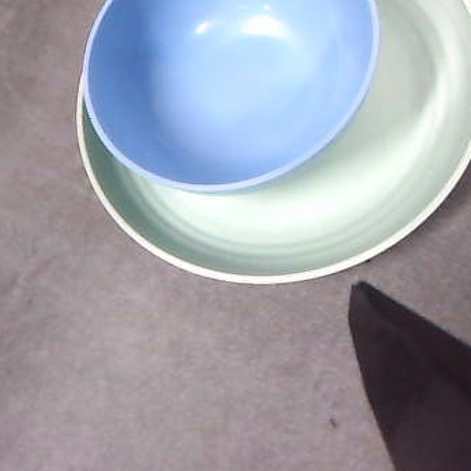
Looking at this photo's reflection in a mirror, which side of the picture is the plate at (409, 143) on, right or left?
left
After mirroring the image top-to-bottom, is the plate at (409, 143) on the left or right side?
right
